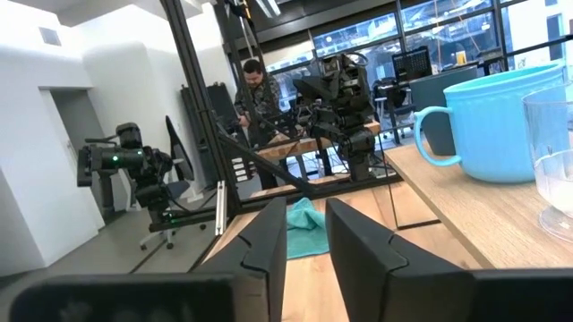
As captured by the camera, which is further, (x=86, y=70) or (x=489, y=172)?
(x=86, y=70)

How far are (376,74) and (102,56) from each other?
4316mm

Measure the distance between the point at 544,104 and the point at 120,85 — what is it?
5044mm

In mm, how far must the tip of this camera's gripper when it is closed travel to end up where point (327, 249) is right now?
438

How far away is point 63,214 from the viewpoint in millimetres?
3633

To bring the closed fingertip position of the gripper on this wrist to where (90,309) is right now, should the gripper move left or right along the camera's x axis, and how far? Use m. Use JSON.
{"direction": "left", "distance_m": 0.034}

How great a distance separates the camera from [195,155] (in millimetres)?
4967

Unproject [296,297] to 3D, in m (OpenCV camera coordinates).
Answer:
(0.017, 0.198, 0.421)

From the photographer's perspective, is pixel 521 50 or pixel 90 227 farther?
pixel 521 50

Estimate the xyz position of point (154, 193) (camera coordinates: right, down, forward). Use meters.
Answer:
(-0.389, 0.100, 0.869)

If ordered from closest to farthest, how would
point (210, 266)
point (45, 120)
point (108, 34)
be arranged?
point (210, 266) < point (45, 120) < point (108, 34)

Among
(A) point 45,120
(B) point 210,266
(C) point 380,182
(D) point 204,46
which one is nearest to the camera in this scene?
(B) point 210,266

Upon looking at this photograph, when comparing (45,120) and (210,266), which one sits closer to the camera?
(210,266)

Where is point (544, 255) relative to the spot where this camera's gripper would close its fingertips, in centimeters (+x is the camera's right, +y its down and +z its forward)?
(13.7, 3.6, 5.5)

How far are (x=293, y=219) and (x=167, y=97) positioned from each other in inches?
177.00

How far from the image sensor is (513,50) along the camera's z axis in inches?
170.89

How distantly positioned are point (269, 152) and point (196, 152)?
345.8 centimetres

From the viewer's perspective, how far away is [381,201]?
2.178 feet

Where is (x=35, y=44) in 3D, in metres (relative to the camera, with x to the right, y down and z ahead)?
(-3.226, -1.501, 3.743)

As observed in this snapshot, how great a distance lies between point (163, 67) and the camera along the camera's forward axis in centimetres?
458.0

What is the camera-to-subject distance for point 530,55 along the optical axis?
4332 mm

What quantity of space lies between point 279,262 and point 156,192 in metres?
0.887

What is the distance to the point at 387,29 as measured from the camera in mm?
4788

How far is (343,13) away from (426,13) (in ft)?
4.266

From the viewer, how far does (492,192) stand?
0.248 meters

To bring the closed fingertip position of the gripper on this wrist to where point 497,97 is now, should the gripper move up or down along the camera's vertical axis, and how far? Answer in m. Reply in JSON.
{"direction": "up", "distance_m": 0.069}

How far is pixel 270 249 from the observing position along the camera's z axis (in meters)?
0.067
